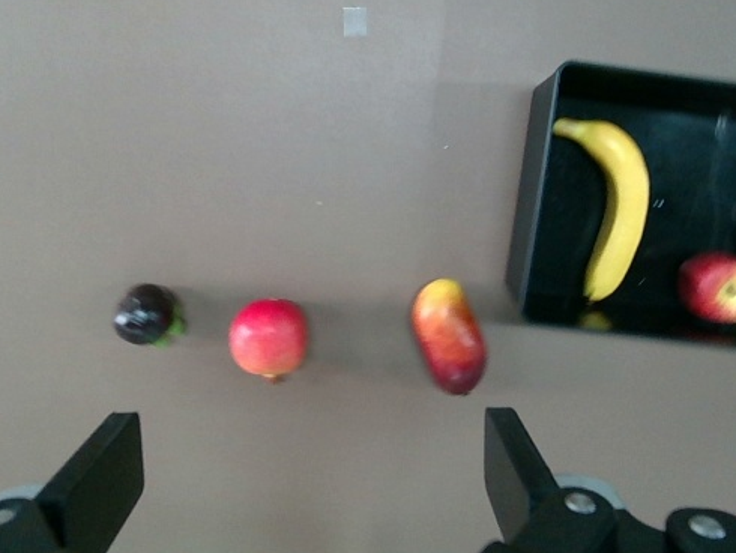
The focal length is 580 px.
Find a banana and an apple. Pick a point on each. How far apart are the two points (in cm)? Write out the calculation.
Banana: pixel (607, 143), depth ≈ 57.6 cm
Apple: pixel (720, 283), depth ≈ 56.8 cm
Offset across the image ≈ 17.6 cm
Depth offset = 57.6 - 56.8 = 0.8 cm
Straight-line distance = sqrt(offset across the image^2 + depth offset^2) = sqrt(17.6^2 + 0.8^2) = 17.6 cm
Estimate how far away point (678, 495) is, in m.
0.650
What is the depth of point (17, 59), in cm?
61.0
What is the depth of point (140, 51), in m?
0.608
